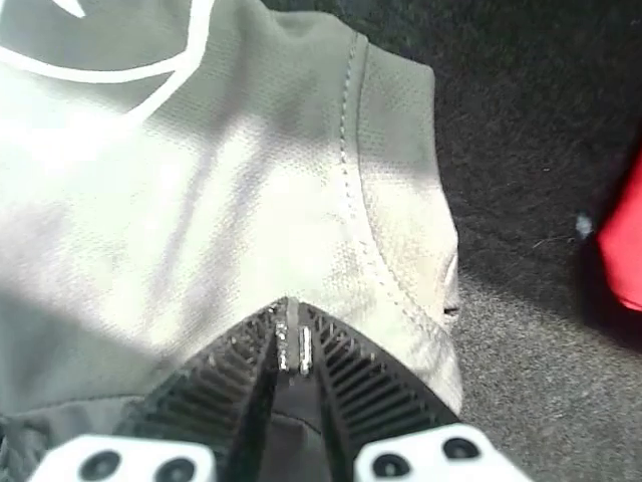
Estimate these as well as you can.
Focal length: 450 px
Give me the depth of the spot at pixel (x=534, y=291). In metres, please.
0.163 metres
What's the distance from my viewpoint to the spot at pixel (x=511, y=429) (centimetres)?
17.5 centimetres
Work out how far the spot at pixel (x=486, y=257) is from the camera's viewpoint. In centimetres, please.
16.1 centimetres
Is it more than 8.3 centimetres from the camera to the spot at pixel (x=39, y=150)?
Yes
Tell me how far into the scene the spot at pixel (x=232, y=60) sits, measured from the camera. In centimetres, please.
13.8 centimetres
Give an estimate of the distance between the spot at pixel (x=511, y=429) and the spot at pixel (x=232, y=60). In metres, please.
0.165 metres
